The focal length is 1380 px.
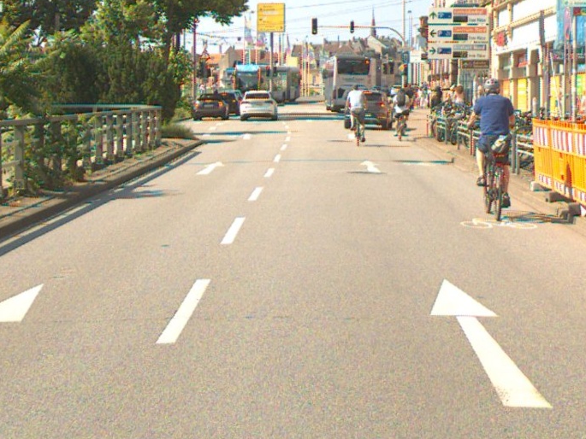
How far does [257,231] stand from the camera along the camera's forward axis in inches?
630

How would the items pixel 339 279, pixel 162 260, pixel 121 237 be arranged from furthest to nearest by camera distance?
pixel 121 237
pixel 162 260
pixel 339 279

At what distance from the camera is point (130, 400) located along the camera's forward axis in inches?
282

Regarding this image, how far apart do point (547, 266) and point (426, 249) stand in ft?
5.10

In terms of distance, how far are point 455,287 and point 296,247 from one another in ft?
10.6

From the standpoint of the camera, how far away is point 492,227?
16983 mm

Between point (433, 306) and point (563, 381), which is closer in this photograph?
point (563, 381)

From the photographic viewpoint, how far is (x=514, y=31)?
57.7 metres

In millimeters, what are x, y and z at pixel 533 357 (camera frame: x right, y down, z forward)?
(1455, 795, 8391)

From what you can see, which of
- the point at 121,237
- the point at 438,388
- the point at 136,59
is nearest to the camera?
the point at 438,388

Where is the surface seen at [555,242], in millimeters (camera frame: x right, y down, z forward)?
(2908, 247, 15241)

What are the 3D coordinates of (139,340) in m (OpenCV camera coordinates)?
(-0.98, 0.73, 8.95)

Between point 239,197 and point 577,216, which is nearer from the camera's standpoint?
point 577,216

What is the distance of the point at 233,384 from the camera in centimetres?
754

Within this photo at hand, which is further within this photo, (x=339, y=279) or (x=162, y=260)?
(x=162, y=260)

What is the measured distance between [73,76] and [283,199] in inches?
1006

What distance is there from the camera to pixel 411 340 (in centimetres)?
905

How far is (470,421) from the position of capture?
6686 mm

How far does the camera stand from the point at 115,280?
12014 millimetres

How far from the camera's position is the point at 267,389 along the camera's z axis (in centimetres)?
737

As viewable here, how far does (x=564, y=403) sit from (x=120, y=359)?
2766 millimetres

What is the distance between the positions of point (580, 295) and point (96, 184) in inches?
562

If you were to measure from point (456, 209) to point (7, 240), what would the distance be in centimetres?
658
